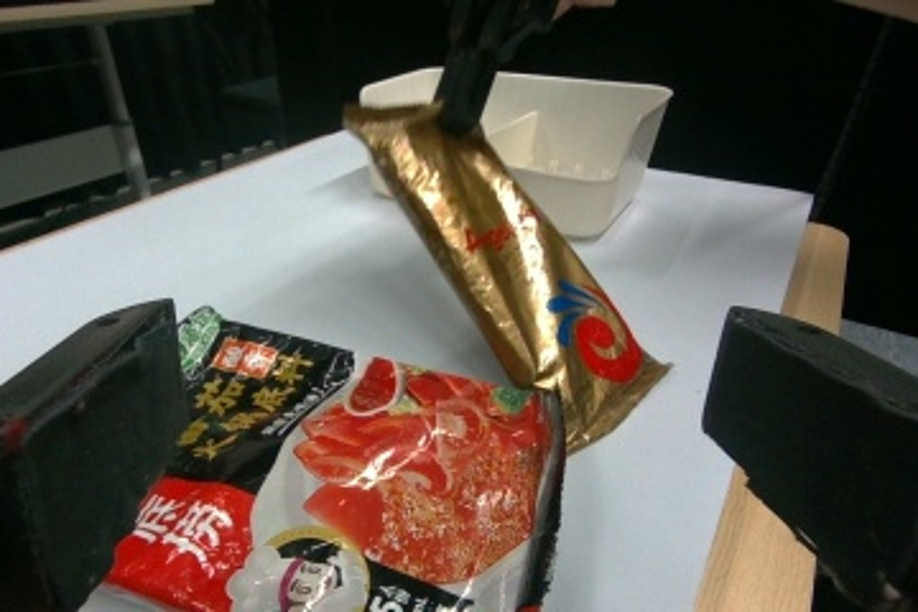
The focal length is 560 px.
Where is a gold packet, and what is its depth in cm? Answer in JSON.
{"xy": [567, 350], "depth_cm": 26.4}
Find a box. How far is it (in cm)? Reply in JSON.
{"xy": [569, 128], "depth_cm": 50.6}
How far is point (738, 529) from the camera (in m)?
0.21
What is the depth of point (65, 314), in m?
0.35
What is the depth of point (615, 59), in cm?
99.9
